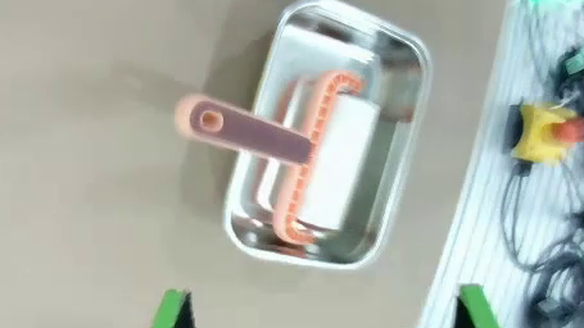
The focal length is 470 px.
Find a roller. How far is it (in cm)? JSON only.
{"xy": [308, 182], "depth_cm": 34.3}
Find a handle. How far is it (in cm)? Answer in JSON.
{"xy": [217, 123], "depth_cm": 26.0}
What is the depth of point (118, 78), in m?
0.318
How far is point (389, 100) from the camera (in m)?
0.383
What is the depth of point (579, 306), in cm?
79.1
